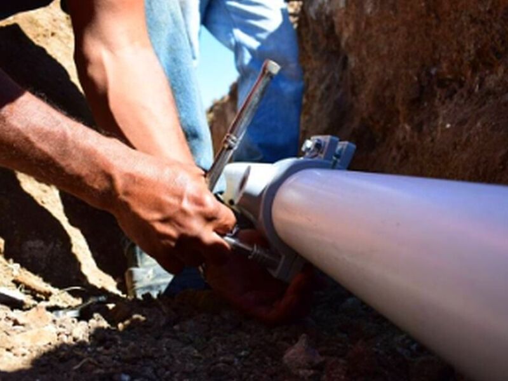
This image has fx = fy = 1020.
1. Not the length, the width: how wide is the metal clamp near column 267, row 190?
13.8 centimetres.
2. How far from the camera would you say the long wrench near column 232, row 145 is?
112.4 centimetres.
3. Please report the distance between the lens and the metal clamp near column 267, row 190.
114.9 centimetres.
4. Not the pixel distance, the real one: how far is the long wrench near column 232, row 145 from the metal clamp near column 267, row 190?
6.6 centimetres.
